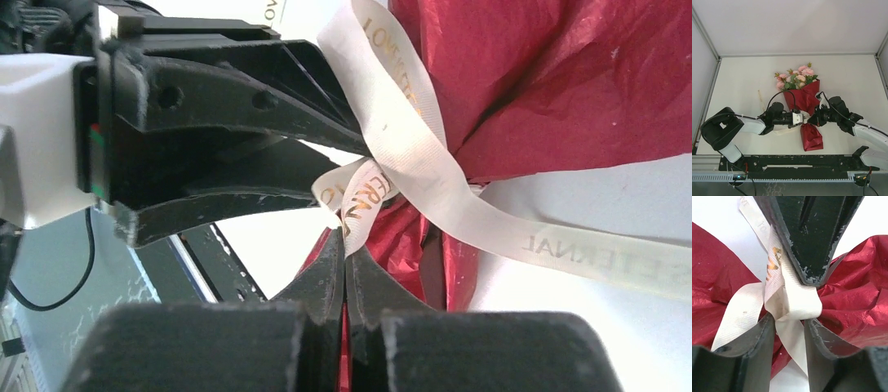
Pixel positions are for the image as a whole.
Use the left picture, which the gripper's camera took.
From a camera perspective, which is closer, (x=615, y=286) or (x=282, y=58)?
(x=282, y=58)

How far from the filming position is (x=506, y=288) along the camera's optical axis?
0.199m

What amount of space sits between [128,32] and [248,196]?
73 mm

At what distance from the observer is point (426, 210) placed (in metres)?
0.154

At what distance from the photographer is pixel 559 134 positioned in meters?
0.135

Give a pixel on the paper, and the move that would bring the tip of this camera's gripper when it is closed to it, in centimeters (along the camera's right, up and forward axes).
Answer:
[554,81], offset (8.7, 6.4, -0.5)

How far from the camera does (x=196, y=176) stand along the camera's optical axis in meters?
0.141

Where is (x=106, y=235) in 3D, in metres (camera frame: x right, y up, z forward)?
(-0.312, -0.051, 0.448)

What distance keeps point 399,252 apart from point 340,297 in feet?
0.375

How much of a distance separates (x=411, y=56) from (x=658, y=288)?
0.518 ft

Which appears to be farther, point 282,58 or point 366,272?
point 282,58

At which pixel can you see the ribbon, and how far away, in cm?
(407, 130), 13.8 cm

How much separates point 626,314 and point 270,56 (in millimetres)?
202

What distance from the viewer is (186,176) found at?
5.50 inches

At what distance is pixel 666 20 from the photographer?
0.400 ft

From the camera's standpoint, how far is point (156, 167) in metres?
0.131

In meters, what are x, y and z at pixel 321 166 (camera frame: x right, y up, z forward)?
(-0.014, 0.015, 0.178)

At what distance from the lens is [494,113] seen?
0.507ft

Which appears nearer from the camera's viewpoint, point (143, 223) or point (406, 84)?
point (143, 223)
